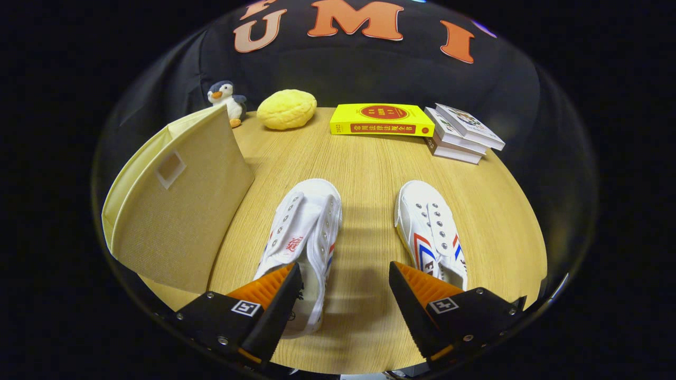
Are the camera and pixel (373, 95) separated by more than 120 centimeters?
no

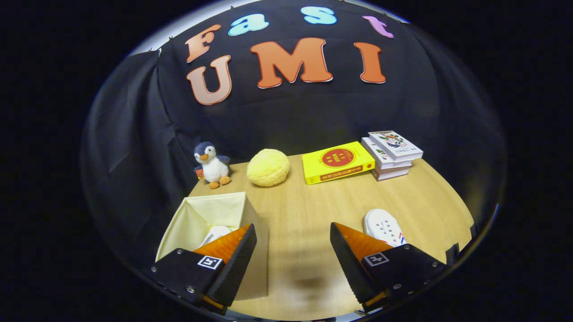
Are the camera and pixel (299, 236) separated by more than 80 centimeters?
no

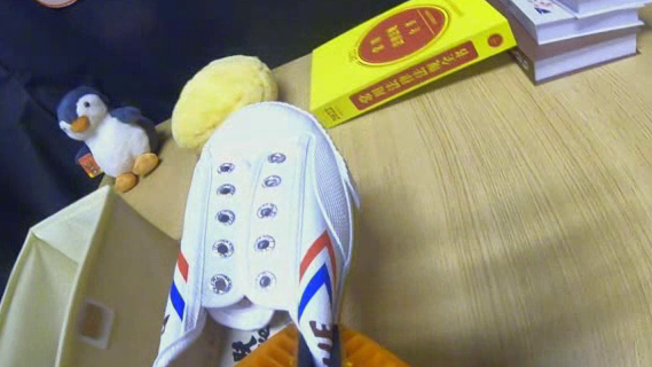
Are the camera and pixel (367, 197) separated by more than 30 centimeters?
yes

